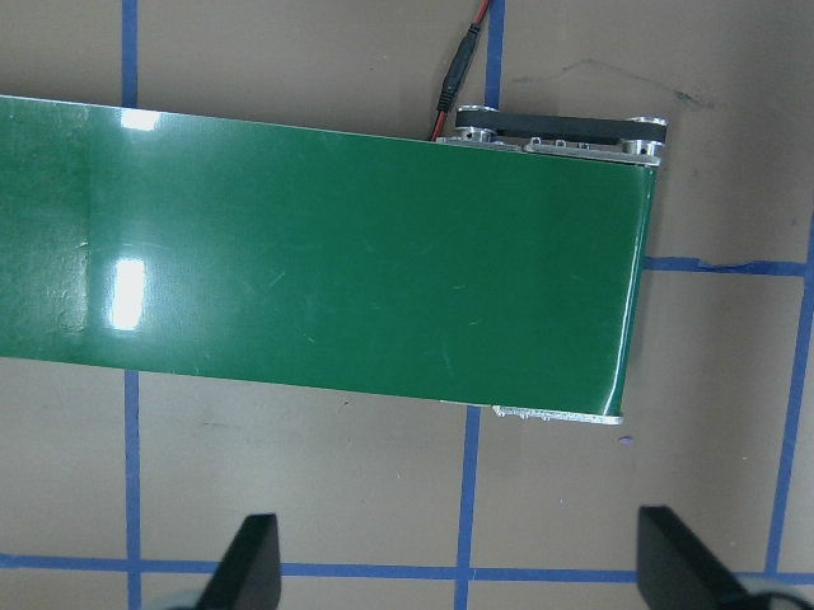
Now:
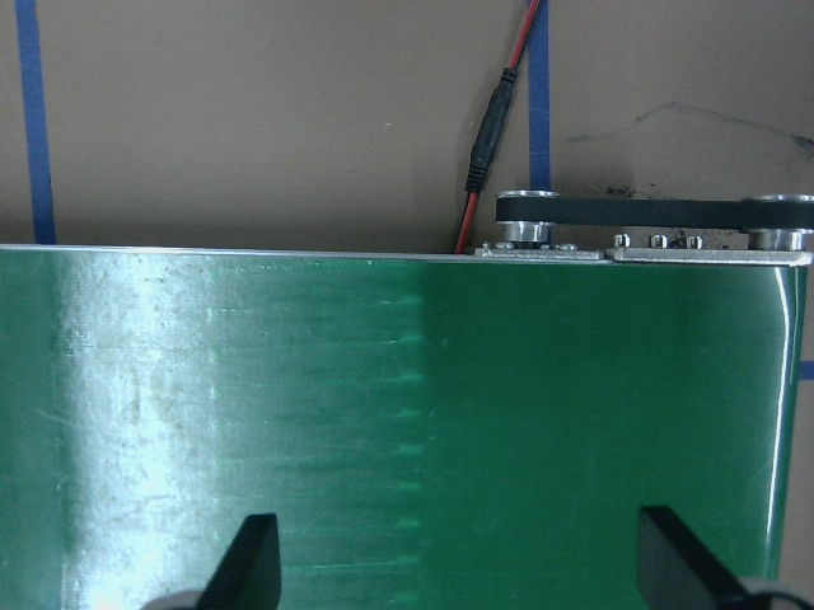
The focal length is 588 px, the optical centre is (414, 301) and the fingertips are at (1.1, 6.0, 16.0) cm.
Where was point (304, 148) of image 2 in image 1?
[323, 68]
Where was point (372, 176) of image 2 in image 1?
[370, 93]
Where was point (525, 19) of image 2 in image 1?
out of view
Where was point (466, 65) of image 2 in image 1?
[444, 19]
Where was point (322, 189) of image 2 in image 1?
[334, 99]
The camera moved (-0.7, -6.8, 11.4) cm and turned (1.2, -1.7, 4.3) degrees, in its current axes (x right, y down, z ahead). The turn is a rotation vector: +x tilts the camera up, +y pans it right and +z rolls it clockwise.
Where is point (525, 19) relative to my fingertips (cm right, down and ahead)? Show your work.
In image 1: out of view, so can't triangulate
Depth ≈ 27.9 cm
Right of the camera = (x - centre x) · depth / focal length = (525 - 414) · 27.9 / 588 = 5.3 cm
Down from the camera = (y - centre y) · depth / focal length = (19 - 301) · 27.9 / 588 = -13.4 cm
Offset = (right, down, depth) - fingertips = (5.3, -13.4, 27.9) - (1.1, 6.0, 16.0) = (4.2, -19.4, 11.9) cm
Is that point where the fingertips would close? no
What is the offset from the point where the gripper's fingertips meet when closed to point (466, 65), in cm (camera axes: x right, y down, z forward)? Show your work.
In image 1: (444, 19)
Lens distortion: small
With the camera's turn undone = (444, 19) rotated by (-1.2, 1.7, -4.3) degrees = (441, 32)
Parallax in y = 32 - 65 = -33 px
Pixels from centre = 32 - 301 = -269 px
Depth = (focal length · move down - pixels from centre · move ahead) / parallax = (588 · (-6.8) - (-269) · 11.4) / (-33) = (-3998.4 - (-3066.6)) / (-33) = -931.8 / (-33) = 28.2 cm
Right of the camera = (x - centre x) · depth / focal length = (466 - 414) · 28.2 / 588 = 2.5 cm
Down from the camera = (y - centre y) · depth / focal length = (65 - 301) · 28.2 / 588 = -11.3 cm
Offset = (right, down, depth) - fingertips = (2.5, -11.3, 28.2) - (1.1, 6.0, 16.0) = (1.4, -17.3, 12.2) cm
Is that point where the fingertips would close? no
